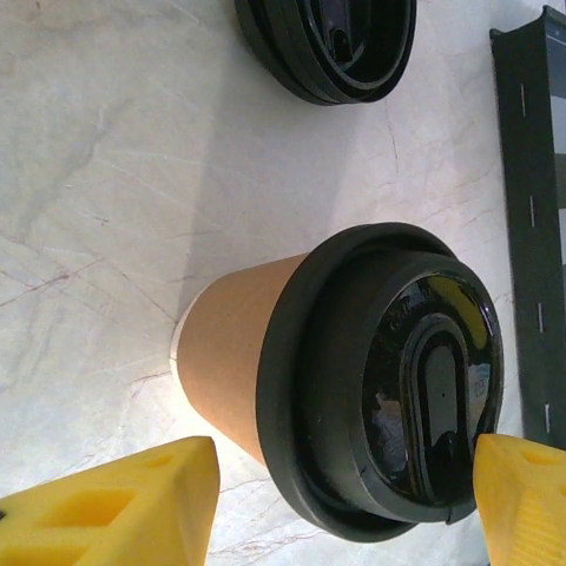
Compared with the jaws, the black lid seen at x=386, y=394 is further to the right in the image.
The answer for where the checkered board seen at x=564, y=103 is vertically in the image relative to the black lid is up.
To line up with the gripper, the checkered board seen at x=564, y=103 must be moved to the left in this image.
